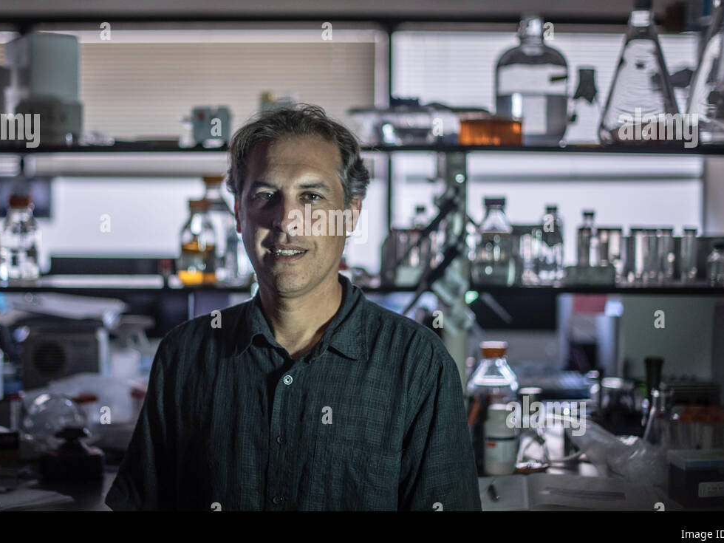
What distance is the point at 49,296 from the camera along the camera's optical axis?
300 centimetres

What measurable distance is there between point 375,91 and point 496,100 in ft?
5.39

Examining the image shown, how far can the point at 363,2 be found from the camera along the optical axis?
284 centimetres

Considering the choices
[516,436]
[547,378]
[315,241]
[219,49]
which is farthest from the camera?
[219,49]

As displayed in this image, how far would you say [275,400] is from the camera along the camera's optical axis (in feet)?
4.73

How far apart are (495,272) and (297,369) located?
2.46 feet

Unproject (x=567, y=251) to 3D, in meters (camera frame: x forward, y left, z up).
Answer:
(3.97, -0.95, 0.09)

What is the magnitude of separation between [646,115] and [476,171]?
1.75 meters

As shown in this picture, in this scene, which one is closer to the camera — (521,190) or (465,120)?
(465,120)

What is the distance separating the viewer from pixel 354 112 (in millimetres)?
2112

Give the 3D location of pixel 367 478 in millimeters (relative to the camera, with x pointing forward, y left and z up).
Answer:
(1447, -9, -349)

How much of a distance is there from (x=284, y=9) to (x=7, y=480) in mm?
1830

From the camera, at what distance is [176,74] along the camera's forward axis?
12.4 feet

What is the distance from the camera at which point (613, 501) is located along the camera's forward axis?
1.78 metres

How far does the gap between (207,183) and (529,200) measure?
6.74ft

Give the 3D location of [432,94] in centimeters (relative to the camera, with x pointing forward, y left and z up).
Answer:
(376, -31, 78)

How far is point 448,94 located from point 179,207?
54.1 inches

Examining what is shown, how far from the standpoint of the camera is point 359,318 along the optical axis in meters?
1.51

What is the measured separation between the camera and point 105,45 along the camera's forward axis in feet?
12.4

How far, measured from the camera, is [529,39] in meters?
2.12

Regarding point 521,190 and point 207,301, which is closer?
point 207,301

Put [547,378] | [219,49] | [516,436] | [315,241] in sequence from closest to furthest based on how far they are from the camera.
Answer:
[315,241] → [516,436] → [547,378] → [219,49]

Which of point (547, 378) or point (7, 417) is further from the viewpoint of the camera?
point (547, 378)
